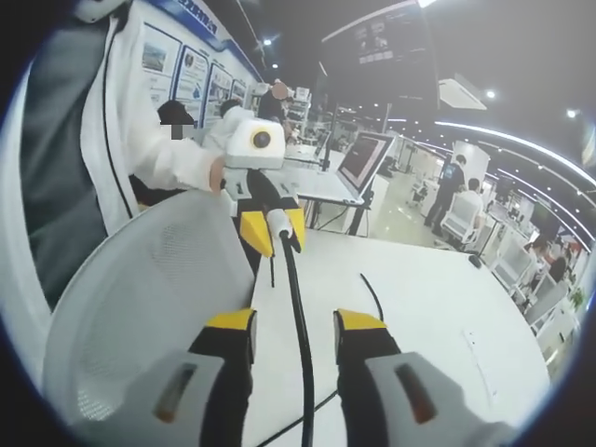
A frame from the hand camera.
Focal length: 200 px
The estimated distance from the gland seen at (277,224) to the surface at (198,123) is 2.57 m.
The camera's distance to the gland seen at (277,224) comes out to 0.16 m.
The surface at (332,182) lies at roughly 0.74 m from the camera.
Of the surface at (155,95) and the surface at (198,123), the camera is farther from the surface at (198,123).
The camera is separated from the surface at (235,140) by 0.21 m.
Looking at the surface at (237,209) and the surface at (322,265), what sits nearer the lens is the surface at (237,209).
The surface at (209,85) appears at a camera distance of 1.90 m.
